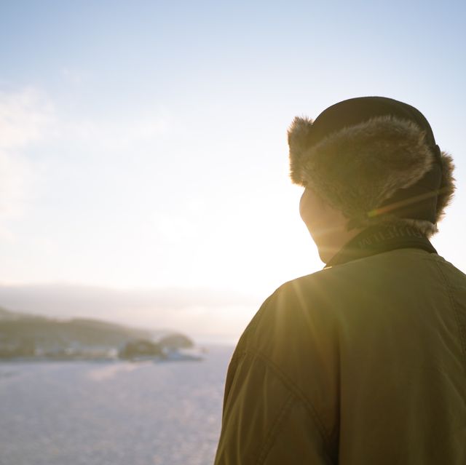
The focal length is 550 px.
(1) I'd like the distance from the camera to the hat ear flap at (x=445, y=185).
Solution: 1032 millimetres
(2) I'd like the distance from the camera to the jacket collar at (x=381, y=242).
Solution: 865 millimetres
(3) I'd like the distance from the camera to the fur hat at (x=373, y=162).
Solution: 907 millimetres
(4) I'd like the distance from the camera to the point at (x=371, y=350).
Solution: 758 millimetres
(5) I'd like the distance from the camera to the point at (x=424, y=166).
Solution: 914 millimetres
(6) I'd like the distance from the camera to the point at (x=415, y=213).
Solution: 895 millimetres
